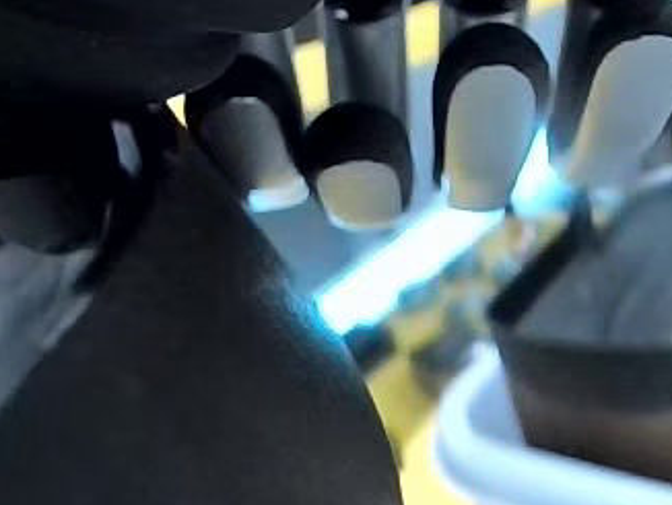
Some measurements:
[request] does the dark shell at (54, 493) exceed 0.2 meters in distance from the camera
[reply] No.
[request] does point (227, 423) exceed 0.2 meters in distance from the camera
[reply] No.
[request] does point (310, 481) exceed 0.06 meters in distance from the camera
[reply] Yes.
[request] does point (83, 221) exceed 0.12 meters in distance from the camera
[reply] No.
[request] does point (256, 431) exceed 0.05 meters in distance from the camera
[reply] Yes.
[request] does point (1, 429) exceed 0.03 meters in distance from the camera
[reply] Yes.
